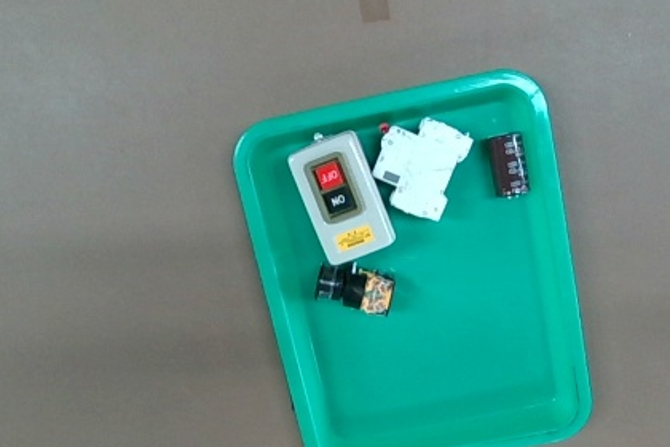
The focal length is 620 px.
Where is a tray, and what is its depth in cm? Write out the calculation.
Pixel: (472, 371)
Endpoints: (268, 307), (569, 247)
Apparent size = √((569 - 268)² + (307 - 247)²) = 307 px
True size ≈ 26.3 cm
Distance = focal length × true size / apparent size = 620 × 26.3 / 307 = 53.1 cm
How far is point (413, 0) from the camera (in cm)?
51.0
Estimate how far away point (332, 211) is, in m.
0.50
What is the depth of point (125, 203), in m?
0.55
